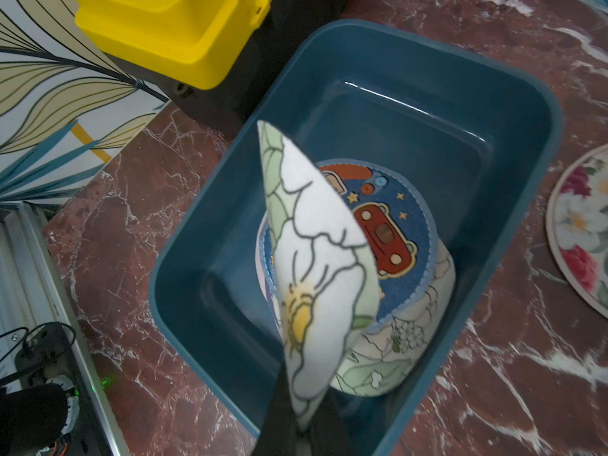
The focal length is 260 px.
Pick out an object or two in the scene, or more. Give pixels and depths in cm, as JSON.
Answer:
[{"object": "storage box", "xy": [494, 119], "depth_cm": 25.2}]

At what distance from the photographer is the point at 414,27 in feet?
1.092

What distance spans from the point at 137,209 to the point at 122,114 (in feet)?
0.597

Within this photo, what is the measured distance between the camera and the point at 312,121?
12.72 inches

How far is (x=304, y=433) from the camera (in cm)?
6.6

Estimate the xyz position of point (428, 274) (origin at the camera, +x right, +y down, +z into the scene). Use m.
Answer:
(0.110, 0.038, 0.230)

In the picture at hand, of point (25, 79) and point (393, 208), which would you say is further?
point (25, 79)

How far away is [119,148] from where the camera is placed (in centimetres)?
46.1

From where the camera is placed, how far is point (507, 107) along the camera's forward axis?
23.5 centimetres

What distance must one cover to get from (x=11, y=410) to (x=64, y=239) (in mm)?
212

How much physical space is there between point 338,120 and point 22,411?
450 mm

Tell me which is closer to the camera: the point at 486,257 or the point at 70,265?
the point at 486,257

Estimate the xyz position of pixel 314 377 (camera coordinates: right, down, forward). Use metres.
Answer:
(0.003, 0.038, 0.070)

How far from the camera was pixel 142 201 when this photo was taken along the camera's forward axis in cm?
36.5

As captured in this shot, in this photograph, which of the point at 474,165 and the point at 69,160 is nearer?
the point at 474,165

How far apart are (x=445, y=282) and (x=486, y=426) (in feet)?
0.404

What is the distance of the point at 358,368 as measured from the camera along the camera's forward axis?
23.4 centimetres

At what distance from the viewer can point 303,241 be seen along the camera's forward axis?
7.1cm
